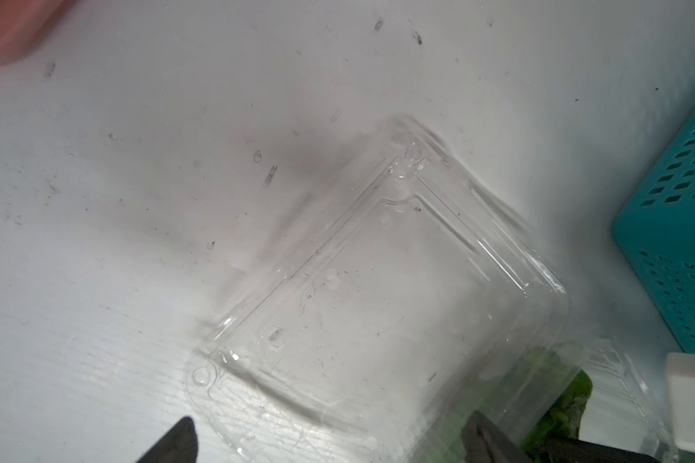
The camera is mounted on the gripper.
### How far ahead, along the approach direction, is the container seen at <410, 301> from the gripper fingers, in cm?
9.3

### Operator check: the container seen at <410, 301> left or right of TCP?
right

